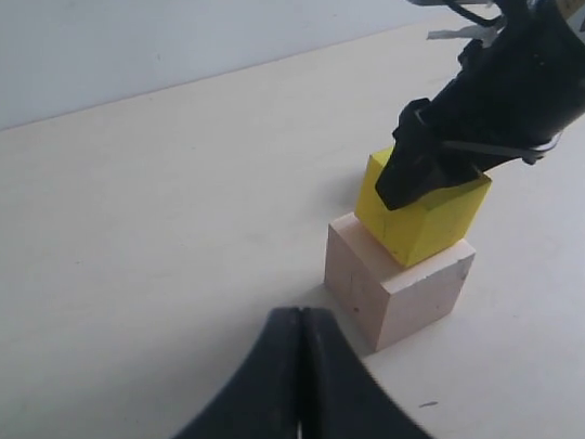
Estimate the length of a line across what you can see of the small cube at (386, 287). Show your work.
Real size: about 10.8 cm
Opposite edges: (325, 273), (455, 303)
Size in the image = sqrt((455 - 325)^2 + (303 - 273)^2) = 133 px
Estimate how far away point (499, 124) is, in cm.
27.4
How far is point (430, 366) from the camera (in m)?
0.415
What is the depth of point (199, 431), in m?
0.070
